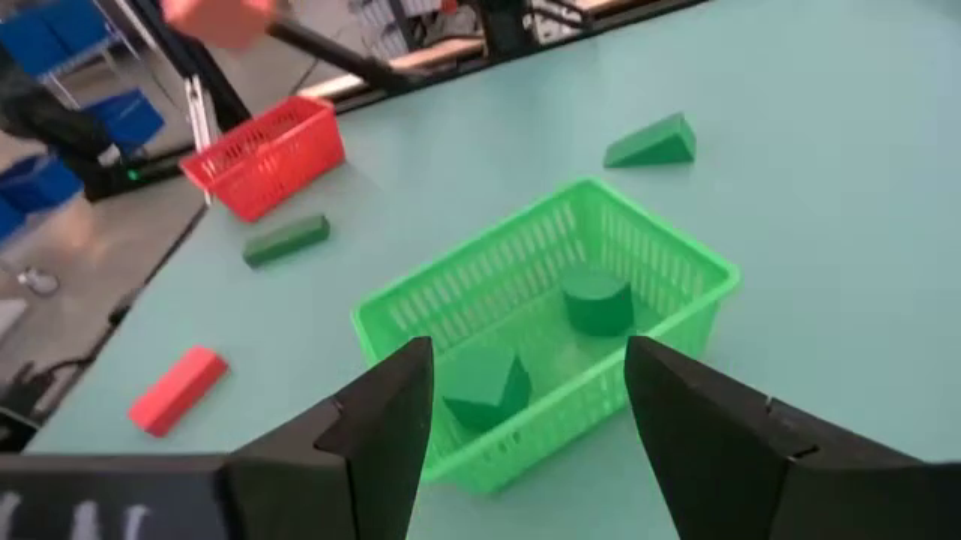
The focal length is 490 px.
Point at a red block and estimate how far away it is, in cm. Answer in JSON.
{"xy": [185, 383], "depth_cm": 31.8}
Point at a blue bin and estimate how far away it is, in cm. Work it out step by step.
Location: (38, 182)
Edge pixels: (25, 158), (49, 206)
Span in pixels = √((49 − 25)² + (206 − 158)²) = 54 px
Actual span ≈ 31.0 cm
Depth = focal length × actual span ÷ span in pixels = 490 × 31.0 ÷ 54 = 281.3 cm
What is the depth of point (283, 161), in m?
0.468
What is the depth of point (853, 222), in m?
0.259
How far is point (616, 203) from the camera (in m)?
0.245
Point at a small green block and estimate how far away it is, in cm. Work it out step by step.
Location: (305, 233)
Edge pixels: (243, 257), (328, 223)
Span in pixels = √((328 − 243)² + (257 − 223)²) = 92 px
Actual span ≈ 7.9 cm
Depth = focal length × actual span ÷ span in pixels = 490 × 7.9 ÷ 92 = 42.1 cm
